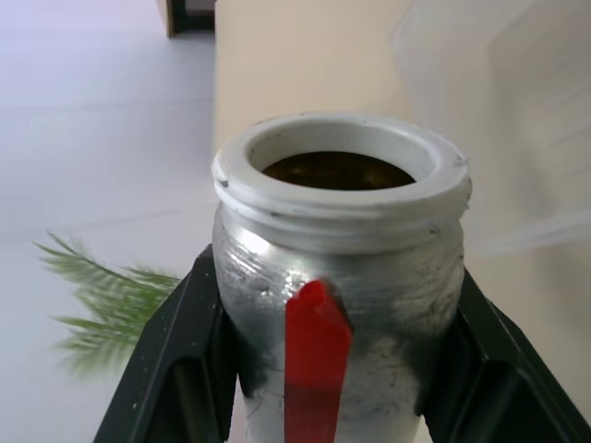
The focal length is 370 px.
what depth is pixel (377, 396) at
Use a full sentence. The z-distance from the camera to pixel (377, 396) is 6.3cm.
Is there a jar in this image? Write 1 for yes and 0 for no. 1
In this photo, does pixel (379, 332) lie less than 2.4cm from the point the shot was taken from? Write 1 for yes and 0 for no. 0
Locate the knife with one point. I don't see a knife.
